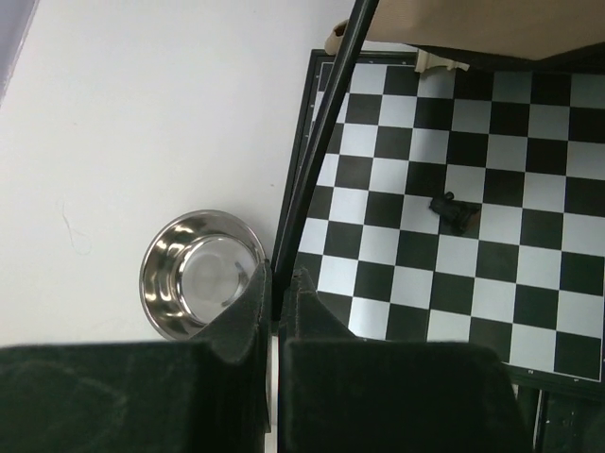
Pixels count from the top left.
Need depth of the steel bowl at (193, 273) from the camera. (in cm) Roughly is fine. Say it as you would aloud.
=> Forty-one centimetres
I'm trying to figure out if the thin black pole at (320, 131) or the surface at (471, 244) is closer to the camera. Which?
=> The thin black pole at (320, 131)
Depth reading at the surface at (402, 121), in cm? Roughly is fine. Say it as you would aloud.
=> Thirty-eight centimetres
